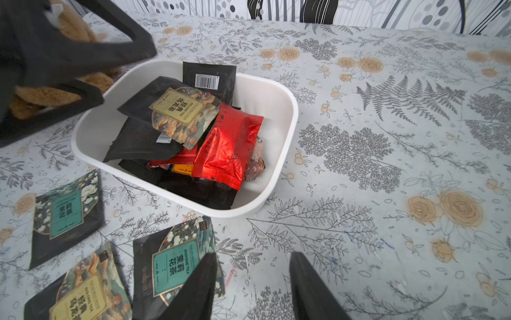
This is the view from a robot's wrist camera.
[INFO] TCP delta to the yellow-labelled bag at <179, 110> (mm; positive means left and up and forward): (84, 45, 139)
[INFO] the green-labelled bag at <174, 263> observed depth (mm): 186
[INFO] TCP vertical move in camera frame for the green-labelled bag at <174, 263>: down
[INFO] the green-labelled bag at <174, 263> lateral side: left
